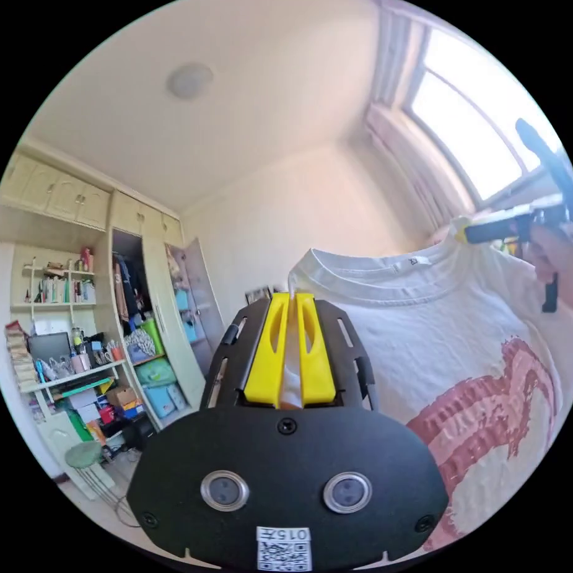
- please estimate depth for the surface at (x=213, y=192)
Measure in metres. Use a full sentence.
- The camera sees the surface at (x=213, y=192) at a depth of 2.627 m.
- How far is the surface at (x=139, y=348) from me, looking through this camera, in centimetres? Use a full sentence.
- The distance from the camera to the surface at (x=139, y=348) is 141.2 cm.
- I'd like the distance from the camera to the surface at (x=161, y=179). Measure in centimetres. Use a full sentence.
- From the lens, the surface at (x=161, y=179) is about 181.3 cm away.
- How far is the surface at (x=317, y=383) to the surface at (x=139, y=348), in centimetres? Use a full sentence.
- The Euclidean distance from the surface at (x=317, y=383) to the surface at (x=139, y=348) measures 218.6 cm.
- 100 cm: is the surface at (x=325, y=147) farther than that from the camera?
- Yep
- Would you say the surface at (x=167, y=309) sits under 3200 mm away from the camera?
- Yep
